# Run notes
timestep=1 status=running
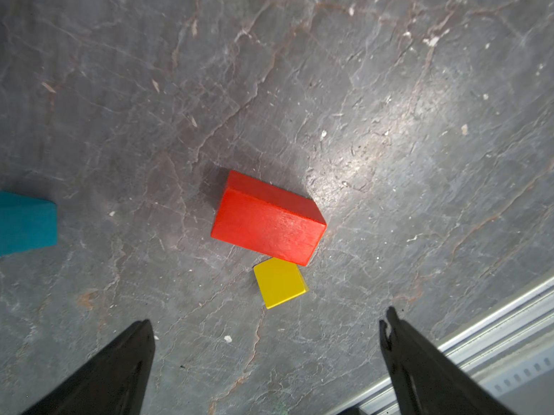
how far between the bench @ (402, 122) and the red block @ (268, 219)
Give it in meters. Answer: The distance is about 0.097 m.
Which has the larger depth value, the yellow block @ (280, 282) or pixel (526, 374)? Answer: Pixel (526, 374), by depth.
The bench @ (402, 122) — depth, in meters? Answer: Roughly 0.146 m.
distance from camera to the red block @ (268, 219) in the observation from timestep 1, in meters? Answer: The depth is 0.132 m.
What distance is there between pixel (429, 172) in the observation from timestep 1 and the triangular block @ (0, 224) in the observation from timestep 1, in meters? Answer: roughly 0.255 m
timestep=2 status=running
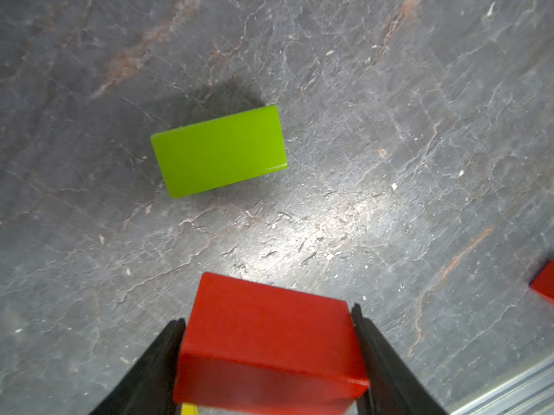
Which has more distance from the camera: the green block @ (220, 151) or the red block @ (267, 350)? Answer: The green block is the farther one.
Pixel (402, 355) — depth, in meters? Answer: Approximately 0.218 m.
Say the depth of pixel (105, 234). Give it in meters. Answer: Close to 0.140 m.
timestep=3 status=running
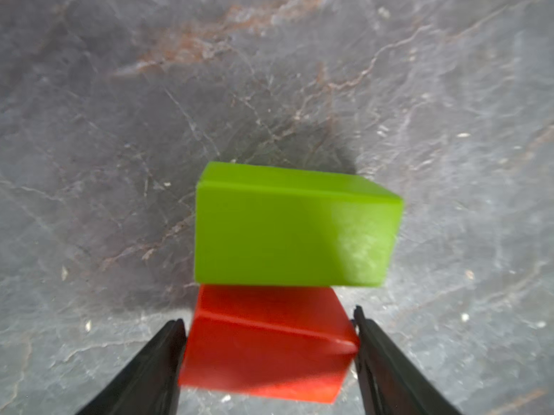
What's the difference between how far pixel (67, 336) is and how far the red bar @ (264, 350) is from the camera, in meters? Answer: I'd say 0.021 m.
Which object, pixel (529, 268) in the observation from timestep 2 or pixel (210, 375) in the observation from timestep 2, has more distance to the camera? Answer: I think pixel (529, 268) in the observation from timestep 2.
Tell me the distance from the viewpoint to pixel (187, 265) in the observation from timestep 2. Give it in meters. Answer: It's 0.155 m away.
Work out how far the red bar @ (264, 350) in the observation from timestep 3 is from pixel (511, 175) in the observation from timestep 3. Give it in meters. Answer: Best guess: 0.126 m.
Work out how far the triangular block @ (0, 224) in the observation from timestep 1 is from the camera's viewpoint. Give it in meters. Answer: It's roughly 0.123 m from the lens.
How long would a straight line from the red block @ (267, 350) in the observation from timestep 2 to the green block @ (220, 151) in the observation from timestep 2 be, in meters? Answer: Around 0.080 m.
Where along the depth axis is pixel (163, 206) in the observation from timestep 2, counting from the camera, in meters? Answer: It's roughly 0.142 m from the lens.
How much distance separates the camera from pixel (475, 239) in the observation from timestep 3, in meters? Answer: It's about 0.119 m away.
